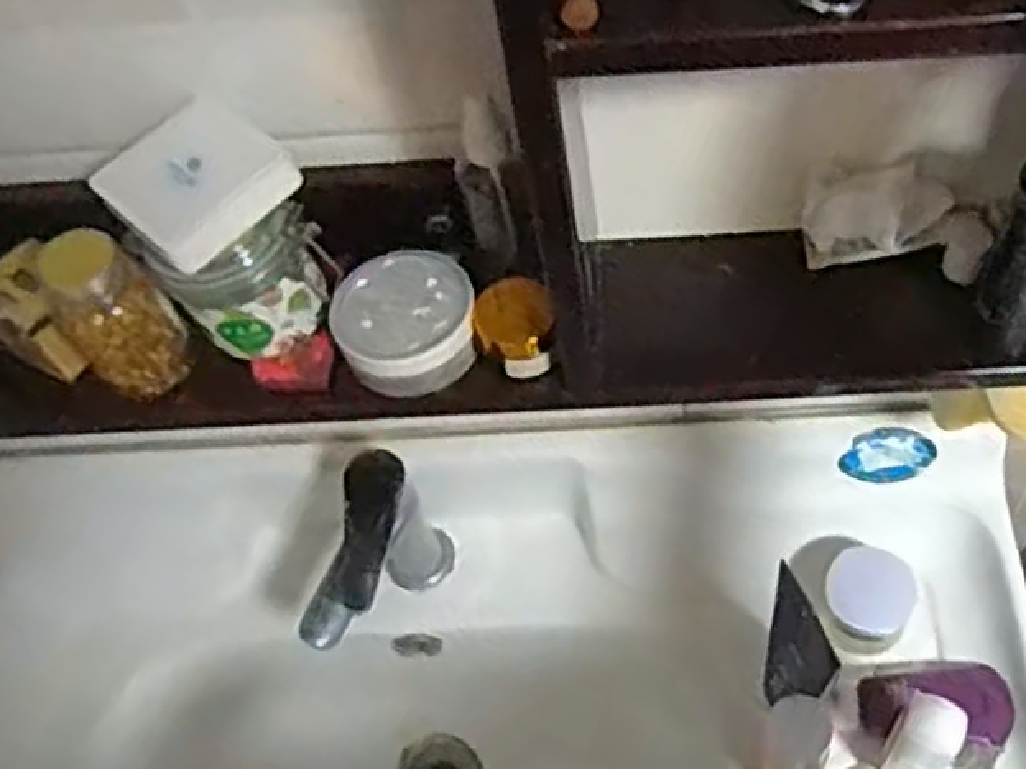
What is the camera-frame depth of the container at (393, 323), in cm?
57.8
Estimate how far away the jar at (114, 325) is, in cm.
55.3
